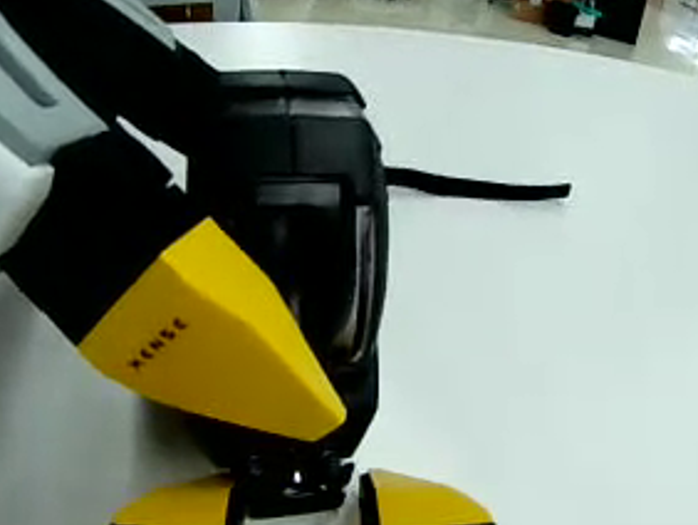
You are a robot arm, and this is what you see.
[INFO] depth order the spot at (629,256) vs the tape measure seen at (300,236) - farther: the spot at (629,256)
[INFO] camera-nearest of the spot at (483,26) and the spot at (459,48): the spot at (459,48)
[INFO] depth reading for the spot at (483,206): 25.0cm
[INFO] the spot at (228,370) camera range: 8.5cm
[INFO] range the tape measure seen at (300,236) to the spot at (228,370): 3.1cm
